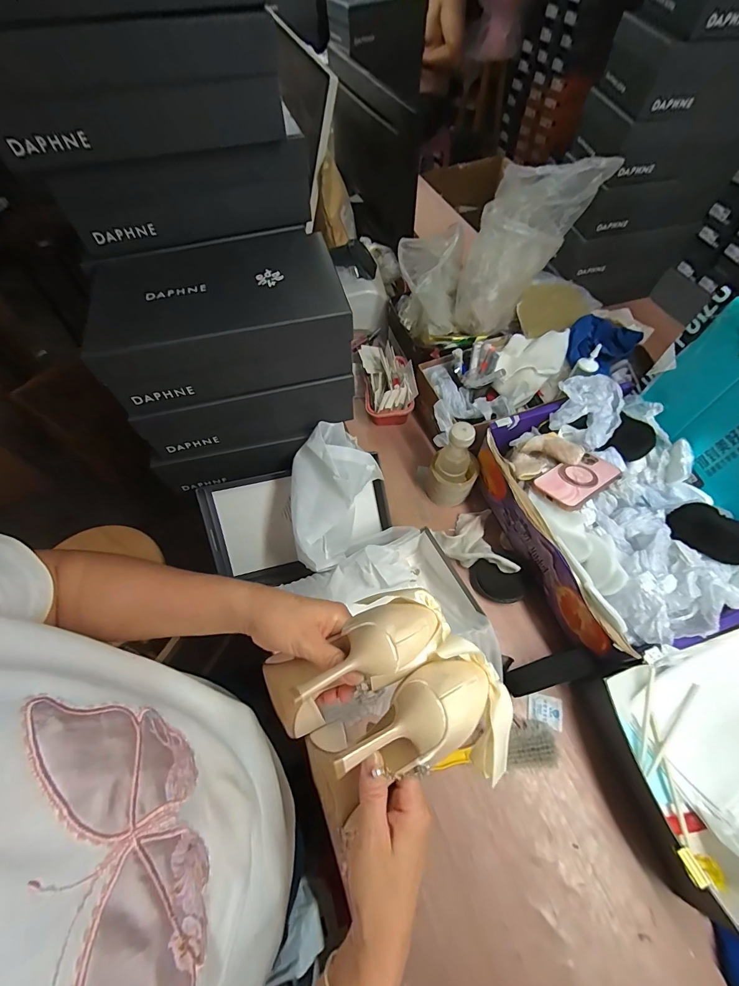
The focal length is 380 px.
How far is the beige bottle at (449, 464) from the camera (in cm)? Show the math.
Edge pixels: (474, 427), (429, 499)
Actual size parallel to the image plane ~ 15.2 cm
Size in pixels = sqrt((474 - 429)**2 + (499 - 427)**2) = 85 px
Distance from the camera = focal length * actual size / size in pixels = 380 * 15.2 / 85 = 68.0 cm
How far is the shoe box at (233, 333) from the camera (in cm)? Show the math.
Edge pixels: (82, 351), (350, 307)
Actual size parallel to the image plane ~ 36.2 cm
Size in pixels = sqrt((350 - 82)**2 + (351 - 307)**2) = 272 px
Distance from the camera = focal length * actual size / size in pixels = 380 * 36.2 / 272 = 50.6 cm
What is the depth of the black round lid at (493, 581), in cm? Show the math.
Edge pixels: (469, 581), (524, 581)
Actual size parallel to the image plane ~ 9.3 cm
Size in pixels = 524 - 469 = 55 px
Distance from the camera = focal length * actual size / size in pixels = 380 * 9.3 / 55 = 64.3 cm
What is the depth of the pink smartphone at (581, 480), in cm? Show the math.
Edge pixels: (532, 487), (620, 471)
Actual size parallel to the image plane ~ 14.3 cm
Size in pixels = sqrt((620 - 532)**2 + (487 - 471)**2) = 89 px
Distance from the camera = focal length * actual size / size in pixels = 380 * 14.3 / 89 = 61.1 cm
